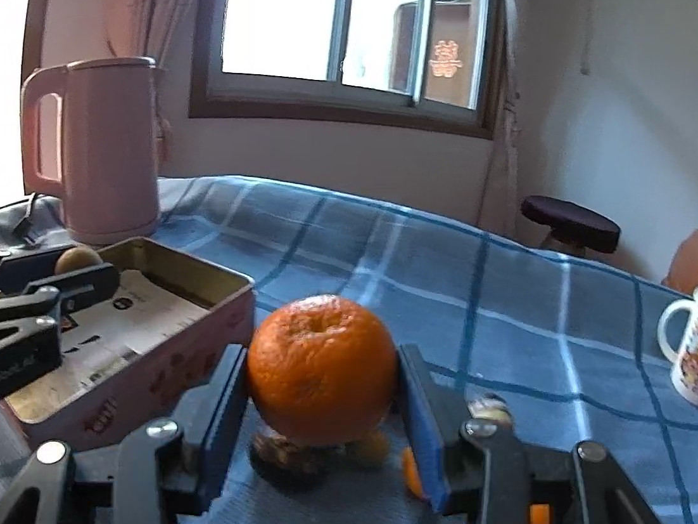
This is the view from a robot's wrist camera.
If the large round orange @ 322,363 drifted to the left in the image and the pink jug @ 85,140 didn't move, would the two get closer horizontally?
yes
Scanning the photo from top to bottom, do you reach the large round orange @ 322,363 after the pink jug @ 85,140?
yes
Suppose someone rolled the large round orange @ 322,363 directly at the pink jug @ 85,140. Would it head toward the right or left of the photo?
left
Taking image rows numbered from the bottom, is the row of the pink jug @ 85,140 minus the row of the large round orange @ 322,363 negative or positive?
positive
